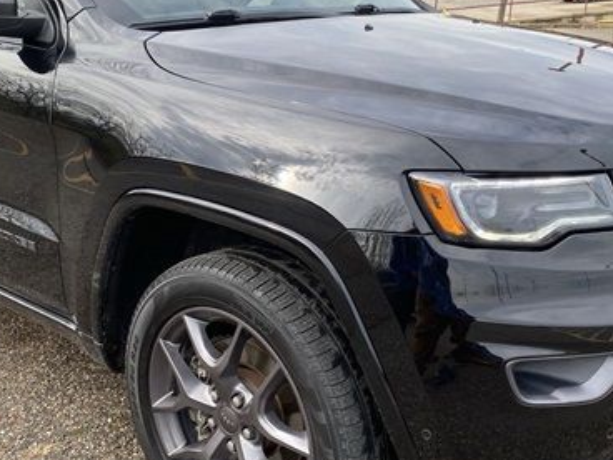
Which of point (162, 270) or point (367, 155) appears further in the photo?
point (162, 270)

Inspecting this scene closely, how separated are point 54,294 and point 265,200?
1.02 meters

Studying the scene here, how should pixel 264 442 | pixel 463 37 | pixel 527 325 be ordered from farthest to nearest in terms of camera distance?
pixel 463 37 > pixel 264 442 > pixel 527 325

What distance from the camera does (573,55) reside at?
2.44m

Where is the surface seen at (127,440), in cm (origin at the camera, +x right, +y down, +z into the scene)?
(-60, 71, 280)

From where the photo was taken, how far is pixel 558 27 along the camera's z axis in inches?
786

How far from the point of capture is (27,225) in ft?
8.48

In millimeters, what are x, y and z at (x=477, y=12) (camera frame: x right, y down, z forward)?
(5011, -6397, 24873)

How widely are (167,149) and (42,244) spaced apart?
703 mm

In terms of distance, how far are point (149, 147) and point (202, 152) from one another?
0.62 ft

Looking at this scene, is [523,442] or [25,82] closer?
[523,442]

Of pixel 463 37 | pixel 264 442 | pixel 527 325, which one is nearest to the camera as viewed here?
pixel 527 325

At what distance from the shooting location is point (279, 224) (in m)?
1.88

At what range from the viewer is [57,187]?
7.96 ft

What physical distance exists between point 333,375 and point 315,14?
1.48 m

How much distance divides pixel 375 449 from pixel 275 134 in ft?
2.43

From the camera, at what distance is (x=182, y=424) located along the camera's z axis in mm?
2356

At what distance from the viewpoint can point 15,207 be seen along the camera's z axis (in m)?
2.61

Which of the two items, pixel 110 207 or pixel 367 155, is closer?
pixel 367 155

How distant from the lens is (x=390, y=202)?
1742 mm

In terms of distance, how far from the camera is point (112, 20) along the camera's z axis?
2.39 m

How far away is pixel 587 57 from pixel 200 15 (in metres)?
1.15

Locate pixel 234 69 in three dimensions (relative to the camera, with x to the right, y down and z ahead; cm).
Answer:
(-19, -41, 214)
